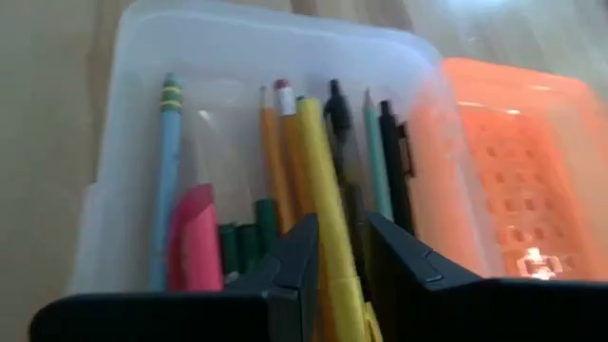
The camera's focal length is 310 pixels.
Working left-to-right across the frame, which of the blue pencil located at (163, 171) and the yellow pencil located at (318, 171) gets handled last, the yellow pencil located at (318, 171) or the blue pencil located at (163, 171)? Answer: The yellow pencil.
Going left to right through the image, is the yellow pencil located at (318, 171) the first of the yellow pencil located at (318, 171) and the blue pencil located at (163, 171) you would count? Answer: No.
